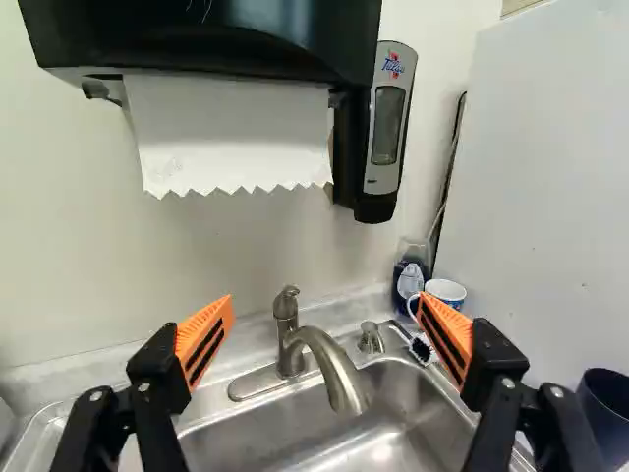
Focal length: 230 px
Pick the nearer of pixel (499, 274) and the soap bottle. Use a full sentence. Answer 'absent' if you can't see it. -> Between pixel (499, 274) and the soap bottle, the one more in the foreground is pixel (499, 274).
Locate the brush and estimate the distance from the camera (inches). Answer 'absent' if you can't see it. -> (421, 349), 21 in
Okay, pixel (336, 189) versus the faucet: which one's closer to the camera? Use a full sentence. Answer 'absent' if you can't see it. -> Measured from the camera, the closer of pixel (336, 189) and the faucet is the faucet.
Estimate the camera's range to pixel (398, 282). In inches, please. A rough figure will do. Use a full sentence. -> In camera coordinates, pixel (398, 282) has a depth of 24 in.
